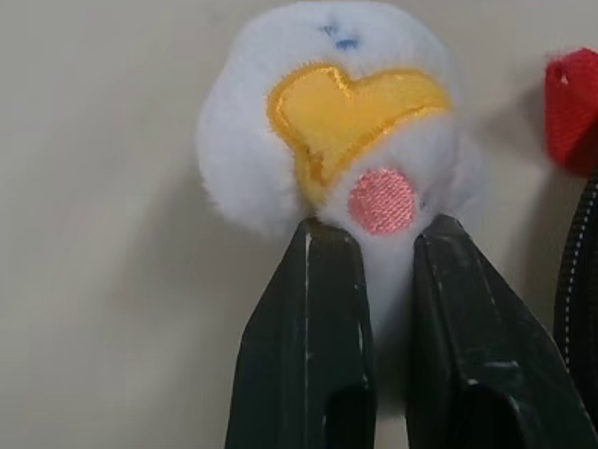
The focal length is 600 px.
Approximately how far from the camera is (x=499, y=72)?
0.14 metres

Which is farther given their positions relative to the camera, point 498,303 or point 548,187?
point 548,187

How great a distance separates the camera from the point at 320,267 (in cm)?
7.6

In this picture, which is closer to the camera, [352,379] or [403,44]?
[352,379]

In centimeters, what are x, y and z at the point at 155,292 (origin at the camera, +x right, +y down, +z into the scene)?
(-3.2, 1.5, 14.1)

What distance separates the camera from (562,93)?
12.1 cm

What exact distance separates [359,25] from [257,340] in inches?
2.11

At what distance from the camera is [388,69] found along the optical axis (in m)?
0.09

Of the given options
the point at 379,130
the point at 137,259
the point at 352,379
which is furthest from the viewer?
the point at 137,259

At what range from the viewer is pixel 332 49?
0.09m

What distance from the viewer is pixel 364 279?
7.5 centimetres

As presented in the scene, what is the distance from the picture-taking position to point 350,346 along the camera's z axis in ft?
0.22

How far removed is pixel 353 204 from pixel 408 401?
28 millimetres

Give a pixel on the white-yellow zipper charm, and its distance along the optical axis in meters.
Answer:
[337, 113], 0.088 meters

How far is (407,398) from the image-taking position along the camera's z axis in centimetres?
8.5

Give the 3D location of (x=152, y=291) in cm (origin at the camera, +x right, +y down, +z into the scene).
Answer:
(-3.3, 1.5, 14.1)

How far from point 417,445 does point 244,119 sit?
0.174 ft
